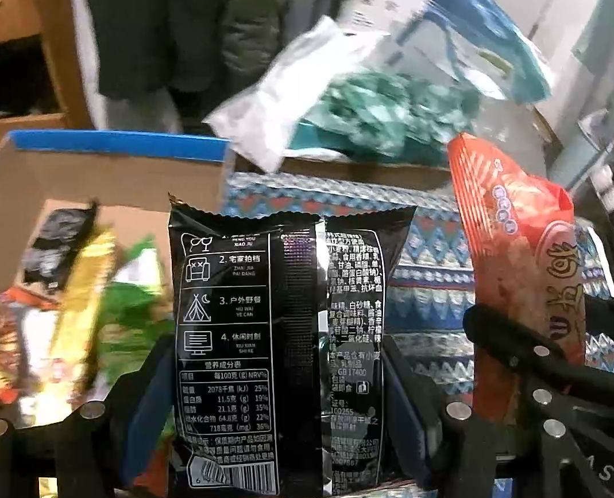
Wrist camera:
1. How much distance separates the camera from pixel (277, 138)? Reply in plain English.
479mm, roughly.
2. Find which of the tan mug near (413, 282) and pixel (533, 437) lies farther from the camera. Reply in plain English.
I can't spot any tan mug.
3. please estimate depth for pixel (480, 424)
Reply in plain English.
Roughly 71mm.
4. Am I right that pixel (382, 86) is closer to the camera than the black snack packet near (278, 356), or not?
no
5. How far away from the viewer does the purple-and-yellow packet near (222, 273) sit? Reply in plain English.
I can't answer that: there isn't a purple-and-yellow packet in the photo.
6. Point to the open cardboard box, then give the depth in millimeters.
(115, 184), 306mm
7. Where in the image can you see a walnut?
No walnut in view, so I can't say.
